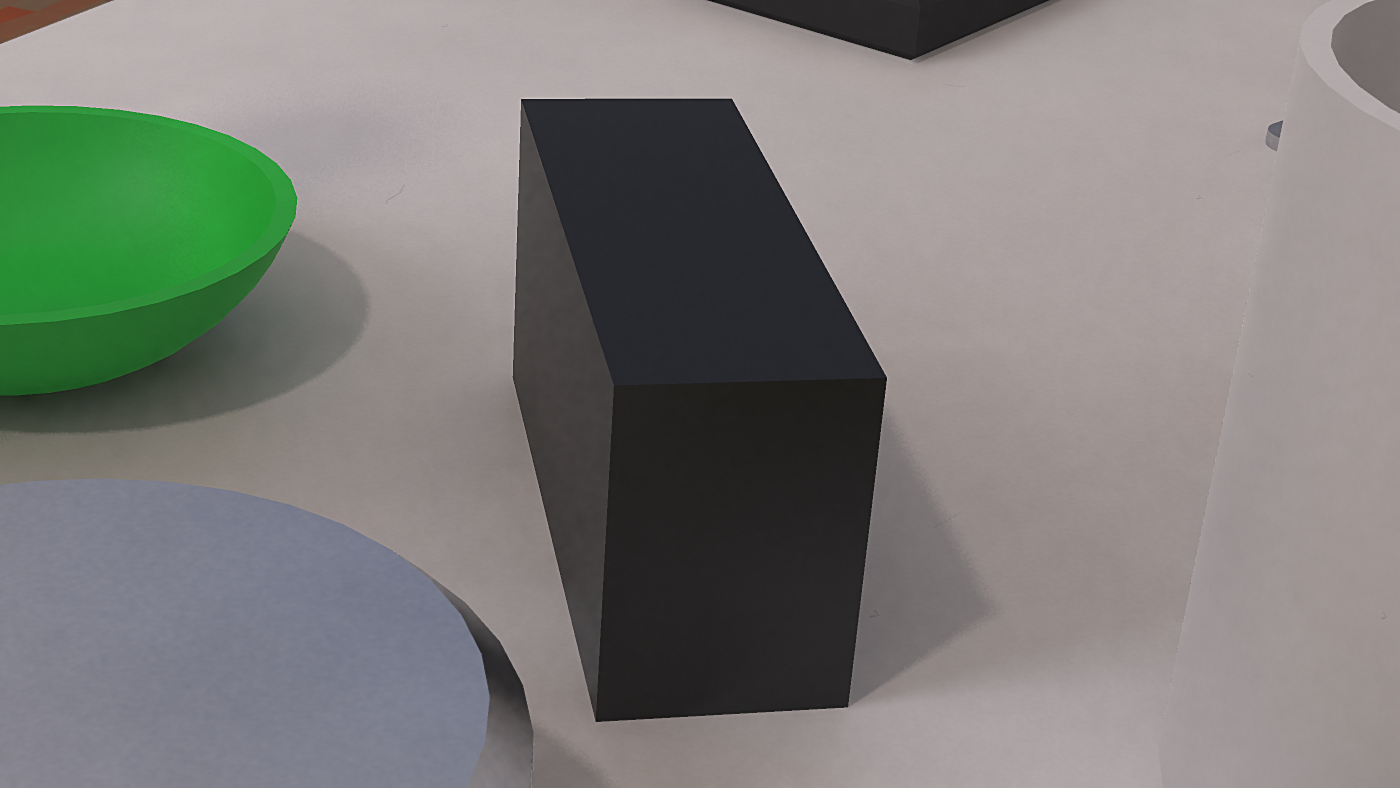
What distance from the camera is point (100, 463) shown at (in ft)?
0.98

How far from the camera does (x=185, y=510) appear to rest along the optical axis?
22.2cm

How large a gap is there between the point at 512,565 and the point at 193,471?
0.05 metres

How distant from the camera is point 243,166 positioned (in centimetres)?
33.9

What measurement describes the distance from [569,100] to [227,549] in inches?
4.37

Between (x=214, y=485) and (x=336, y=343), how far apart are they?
0.04m

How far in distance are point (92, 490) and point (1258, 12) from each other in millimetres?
359

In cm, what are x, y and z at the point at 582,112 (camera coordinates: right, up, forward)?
(-1.6, 3.9, 30.4)

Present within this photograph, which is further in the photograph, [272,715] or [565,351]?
[565,351]

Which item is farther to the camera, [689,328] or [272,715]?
[689,328]

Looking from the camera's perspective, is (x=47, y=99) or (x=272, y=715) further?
(x=47, y=99)

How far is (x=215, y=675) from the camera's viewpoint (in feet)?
0.65

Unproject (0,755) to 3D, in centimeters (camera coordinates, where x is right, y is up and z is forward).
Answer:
(-5.8, -3.0, 18.5)

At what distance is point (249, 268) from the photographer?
1.005 ft

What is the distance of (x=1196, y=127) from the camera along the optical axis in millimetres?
441

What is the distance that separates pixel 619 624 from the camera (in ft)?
0.81

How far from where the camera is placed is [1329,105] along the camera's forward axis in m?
0.21

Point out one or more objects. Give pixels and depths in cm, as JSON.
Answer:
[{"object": "block", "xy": [690, 411], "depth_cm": 23.7}]
